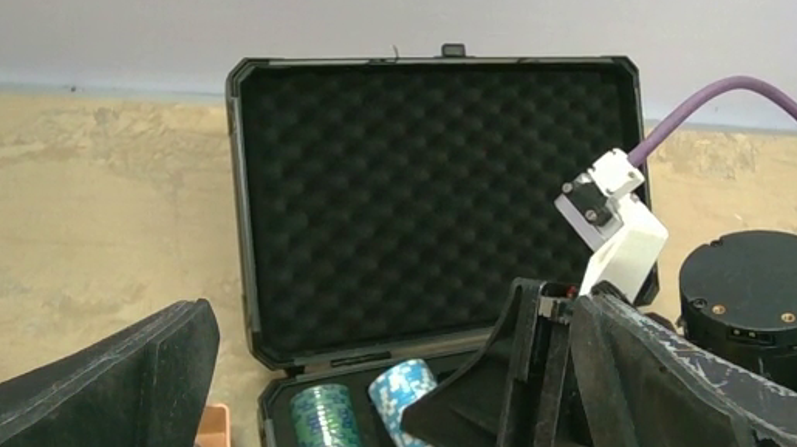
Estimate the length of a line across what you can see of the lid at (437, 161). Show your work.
Physical size ≈ 20.8 cm
Opposite edges: (430, 59), (451, 338)
Apparent size = √((451 − 430)² + (338 − 59)²) = 280 px
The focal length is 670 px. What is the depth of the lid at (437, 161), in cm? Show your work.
Distance = focal length × physical size ÷ apparent size = 670 × 20.8 ÷ 280 = 49.8 cm
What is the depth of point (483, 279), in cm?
51.7
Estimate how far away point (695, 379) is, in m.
0.09
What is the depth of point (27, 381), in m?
0.09
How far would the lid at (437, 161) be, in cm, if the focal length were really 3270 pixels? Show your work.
Distance = focal length × physical size ÷ apparent size = 3270 × 20.8 ÷ 280 = 242.9 cm
